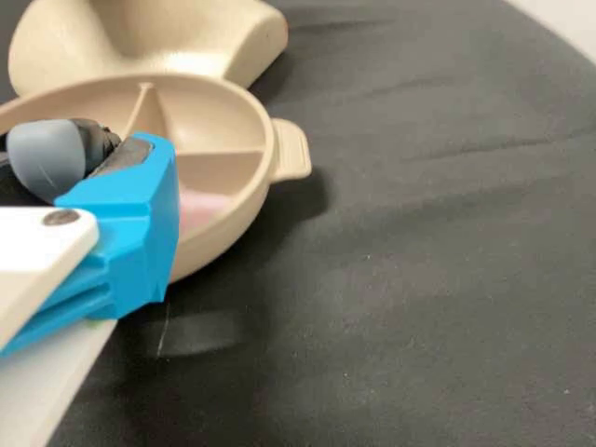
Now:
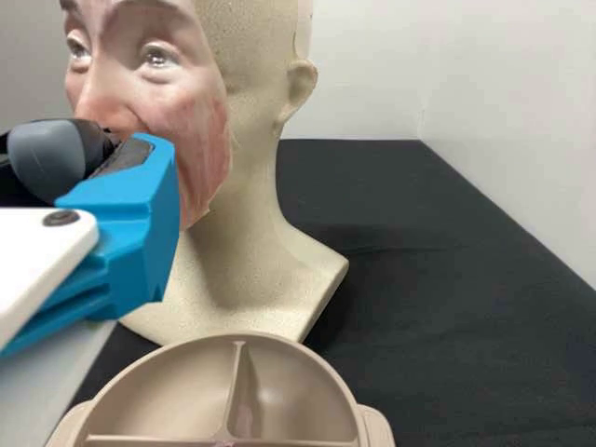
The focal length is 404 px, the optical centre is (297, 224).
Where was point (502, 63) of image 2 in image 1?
out of view
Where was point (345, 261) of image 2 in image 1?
[279, 14]
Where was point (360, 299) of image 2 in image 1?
[302, 66]
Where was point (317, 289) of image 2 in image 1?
[237, 30]
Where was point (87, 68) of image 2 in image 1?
out of view
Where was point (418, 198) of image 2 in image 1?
out of view
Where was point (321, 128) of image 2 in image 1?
out of view
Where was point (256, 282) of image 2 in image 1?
[161, 22]
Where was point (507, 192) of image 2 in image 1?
out of view
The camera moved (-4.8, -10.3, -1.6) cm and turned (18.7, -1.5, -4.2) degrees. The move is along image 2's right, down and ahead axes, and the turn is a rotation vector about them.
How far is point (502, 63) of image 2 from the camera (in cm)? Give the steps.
Same point in image 1: out of view, so can't triangulate
Depth ≈ 70.5 cm
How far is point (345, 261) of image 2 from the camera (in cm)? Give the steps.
Same point in image 1: (279, 14)
Lens distortion: small
Without the rotation = (279, 14) rotated by (-18.7, 1.5, 4.2) degrees = (300, 161)
Parallax in y = 161 − 261 = -100 px
Pixels from centre = 161 − 224 = -63 px
Depth = (focal length × move down − pixels from centre × move ahead) ÷ parallax = (404 × (-10.3) − (-63) × (-1.6)) ÷ (-100) = (-4161.2 − 100.8) ÷ (-100) = -4262 ÷ (-100) = 42.6 cm
